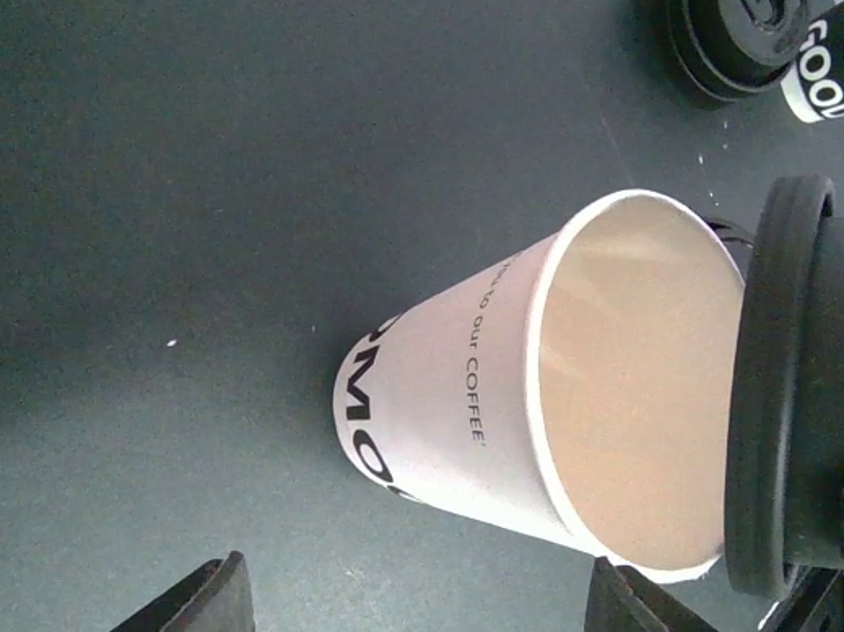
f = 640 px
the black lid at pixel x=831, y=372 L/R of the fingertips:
right
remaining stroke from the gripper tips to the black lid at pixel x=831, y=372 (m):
0.024
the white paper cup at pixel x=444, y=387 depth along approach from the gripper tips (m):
0.064
